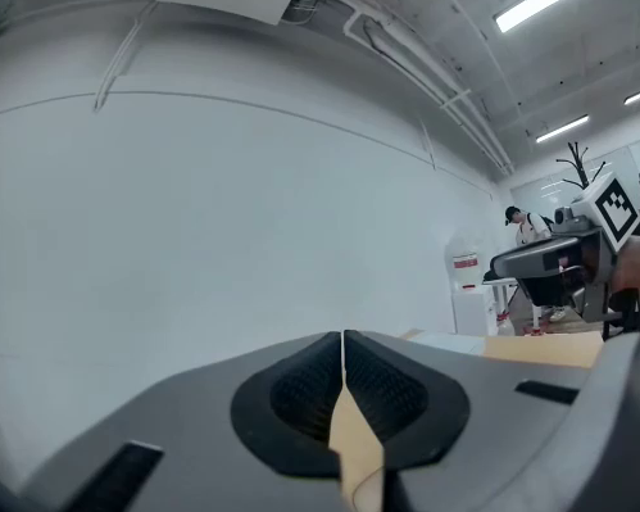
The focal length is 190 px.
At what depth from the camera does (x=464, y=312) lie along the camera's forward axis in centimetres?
137.0

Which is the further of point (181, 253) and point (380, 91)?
point (380, 91)

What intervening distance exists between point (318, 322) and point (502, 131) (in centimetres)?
511.1

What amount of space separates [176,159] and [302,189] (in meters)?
0.60

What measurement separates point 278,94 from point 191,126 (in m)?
0.58

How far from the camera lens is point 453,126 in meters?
2.51

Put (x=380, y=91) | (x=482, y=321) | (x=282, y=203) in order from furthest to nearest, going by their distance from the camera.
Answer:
(x=380, y=91) → (x=482, y=321) → (x=282, y=203)

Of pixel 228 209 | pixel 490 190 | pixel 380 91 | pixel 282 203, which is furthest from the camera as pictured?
pixel 490 190

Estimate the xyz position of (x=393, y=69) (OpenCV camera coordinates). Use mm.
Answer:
(959, -2510, 1799)

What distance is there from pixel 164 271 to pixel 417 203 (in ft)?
5.46

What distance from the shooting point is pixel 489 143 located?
2.14m

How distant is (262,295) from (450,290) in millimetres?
1553

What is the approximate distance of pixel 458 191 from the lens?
6.415 feet

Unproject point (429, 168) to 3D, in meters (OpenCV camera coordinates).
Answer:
(1.103, -0.868, 1.650)

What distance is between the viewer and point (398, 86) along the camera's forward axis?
68.21 inches

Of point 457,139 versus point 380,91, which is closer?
point 380,91

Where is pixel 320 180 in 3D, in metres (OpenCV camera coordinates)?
(-0.004, -0.412, 1.002)

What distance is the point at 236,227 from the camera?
2.544 feet

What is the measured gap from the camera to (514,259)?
6.29 inches

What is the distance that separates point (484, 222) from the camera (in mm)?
2307

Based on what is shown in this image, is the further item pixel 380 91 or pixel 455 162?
pixel 455 162

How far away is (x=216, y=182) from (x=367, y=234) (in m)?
0.83

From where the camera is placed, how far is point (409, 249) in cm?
127.8
